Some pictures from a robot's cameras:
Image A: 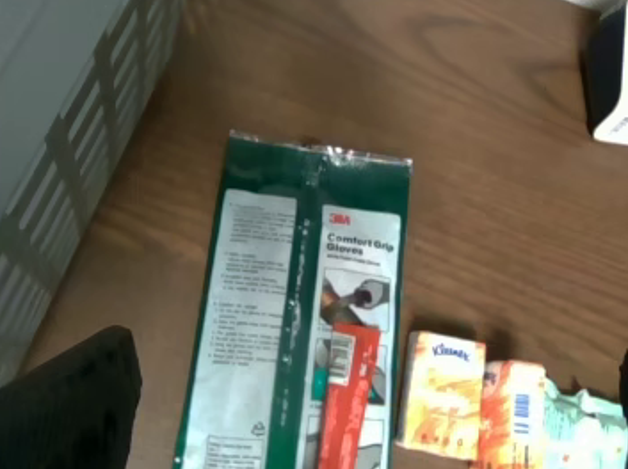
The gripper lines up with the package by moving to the right.
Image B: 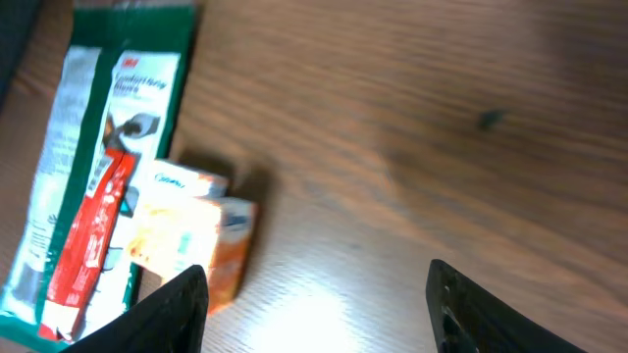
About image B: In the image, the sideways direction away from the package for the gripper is right.
